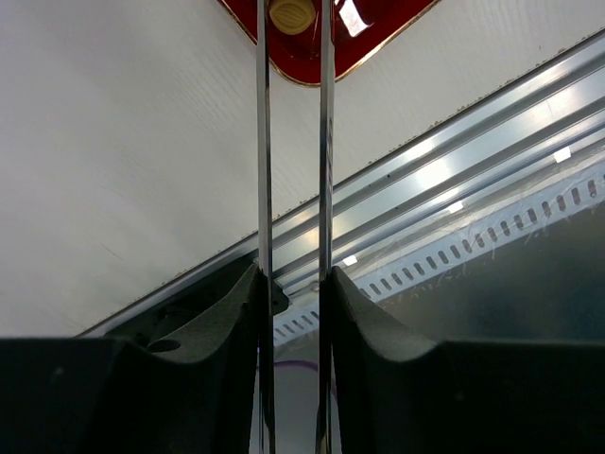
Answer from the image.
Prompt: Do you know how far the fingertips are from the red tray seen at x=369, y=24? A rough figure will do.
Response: 6 in.

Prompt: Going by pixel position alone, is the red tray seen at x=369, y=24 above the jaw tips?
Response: Yes.

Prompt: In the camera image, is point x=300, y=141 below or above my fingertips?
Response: Above.

